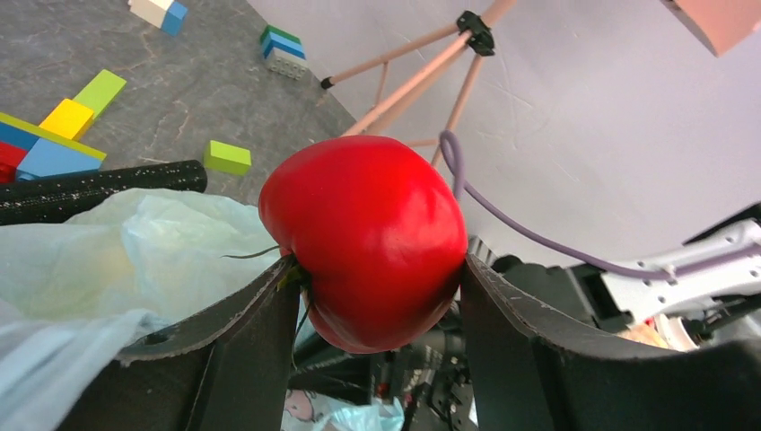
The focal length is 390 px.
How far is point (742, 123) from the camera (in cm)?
57.1
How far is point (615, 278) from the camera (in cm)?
33.6
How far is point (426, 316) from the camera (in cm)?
13.9
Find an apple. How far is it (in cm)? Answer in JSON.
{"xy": [364, 233], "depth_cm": 12.2}
